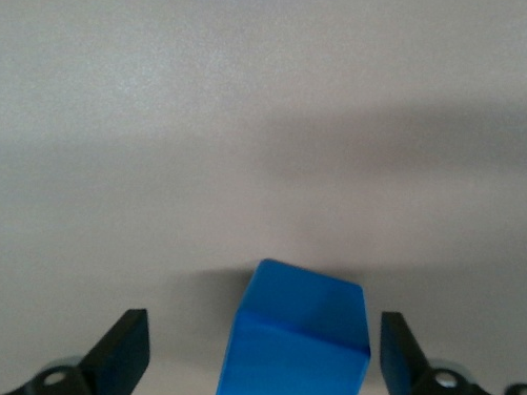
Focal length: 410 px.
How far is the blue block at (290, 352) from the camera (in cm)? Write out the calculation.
Actual span ≈ 4.9 cm
Edges: (230, 338), (364, 371)
Apparent span = √((364 - 230)² + (371 - 338)²) = 138 px
Distance from the camera = focal length × actual span / apparent span = 410 × 4.9 / 138 = 14.6 cm
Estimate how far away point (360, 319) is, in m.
0.161
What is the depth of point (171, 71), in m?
0.178
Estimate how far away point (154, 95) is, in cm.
18.0
